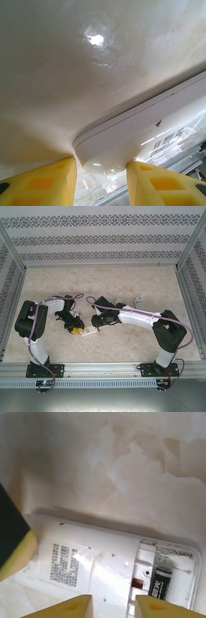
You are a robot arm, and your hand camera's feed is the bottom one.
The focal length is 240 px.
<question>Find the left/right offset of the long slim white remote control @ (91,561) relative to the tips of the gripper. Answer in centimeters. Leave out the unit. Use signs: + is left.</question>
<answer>1.3</answer>
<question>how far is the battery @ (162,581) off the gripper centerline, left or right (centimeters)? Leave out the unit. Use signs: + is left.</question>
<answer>-2.9</answer>
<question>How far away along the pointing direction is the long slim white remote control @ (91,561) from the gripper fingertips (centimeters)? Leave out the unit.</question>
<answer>5.3</answer>
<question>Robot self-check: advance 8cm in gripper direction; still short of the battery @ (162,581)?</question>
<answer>no</answer>
